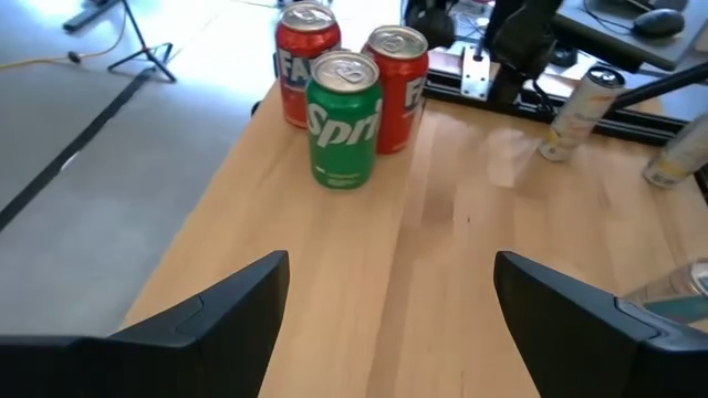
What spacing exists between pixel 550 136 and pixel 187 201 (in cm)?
138.7

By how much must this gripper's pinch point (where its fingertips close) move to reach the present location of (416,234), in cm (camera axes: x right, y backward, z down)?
(7.5, -40.9, 2.7)

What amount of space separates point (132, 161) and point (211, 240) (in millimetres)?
1592

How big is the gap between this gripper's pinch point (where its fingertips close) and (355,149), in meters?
0.22

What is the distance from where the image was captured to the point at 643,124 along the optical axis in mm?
695

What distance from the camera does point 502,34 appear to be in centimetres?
61.5

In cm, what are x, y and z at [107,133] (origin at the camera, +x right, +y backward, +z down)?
(-120.7, -171.5, -33.7)

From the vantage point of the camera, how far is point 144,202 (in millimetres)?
1489

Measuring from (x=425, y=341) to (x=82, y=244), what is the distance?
1.46 metres

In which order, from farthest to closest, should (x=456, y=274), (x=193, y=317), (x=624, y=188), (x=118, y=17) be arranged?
(x=118, y=17) > (x=624, y=188) > (x=456, y=274) > (x=193, y=317)

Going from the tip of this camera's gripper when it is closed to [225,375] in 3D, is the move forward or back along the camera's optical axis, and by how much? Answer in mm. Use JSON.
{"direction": "back", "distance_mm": 42}

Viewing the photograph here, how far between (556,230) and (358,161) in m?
0.38

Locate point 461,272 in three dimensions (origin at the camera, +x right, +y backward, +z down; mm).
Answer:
(143, -488, 95)

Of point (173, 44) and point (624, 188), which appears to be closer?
point (624, 188)

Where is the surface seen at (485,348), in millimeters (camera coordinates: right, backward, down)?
(154, -428, 176)

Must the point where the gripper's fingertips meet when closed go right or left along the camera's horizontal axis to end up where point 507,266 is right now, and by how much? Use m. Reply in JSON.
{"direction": "right", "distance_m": 0.031}

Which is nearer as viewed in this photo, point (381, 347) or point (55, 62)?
point (381, 347)

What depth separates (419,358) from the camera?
0.42m

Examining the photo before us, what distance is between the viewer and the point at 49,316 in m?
1.19

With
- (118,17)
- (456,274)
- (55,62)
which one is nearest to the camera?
(456,274)

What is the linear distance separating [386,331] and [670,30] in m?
0.93

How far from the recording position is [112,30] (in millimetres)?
2258

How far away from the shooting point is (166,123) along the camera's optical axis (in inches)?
70.38

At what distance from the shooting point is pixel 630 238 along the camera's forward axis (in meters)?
0.54

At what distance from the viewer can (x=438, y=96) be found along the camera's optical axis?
2.324ft

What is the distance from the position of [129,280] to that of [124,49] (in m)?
1.60
